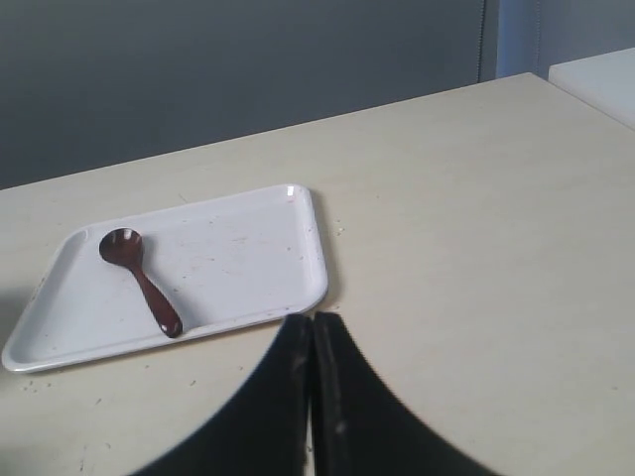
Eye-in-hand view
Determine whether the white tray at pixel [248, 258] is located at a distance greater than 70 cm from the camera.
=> No
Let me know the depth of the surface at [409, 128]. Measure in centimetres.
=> 58
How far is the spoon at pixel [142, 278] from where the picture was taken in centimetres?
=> 42
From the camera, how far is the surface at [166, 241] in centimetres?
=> 48
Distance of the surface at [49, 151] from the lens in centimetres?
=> 78
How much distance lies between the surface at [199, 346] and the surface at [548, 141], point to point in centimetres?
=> 39
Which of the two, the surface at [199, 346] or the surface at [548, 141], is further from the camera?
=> surface at [548, 141]
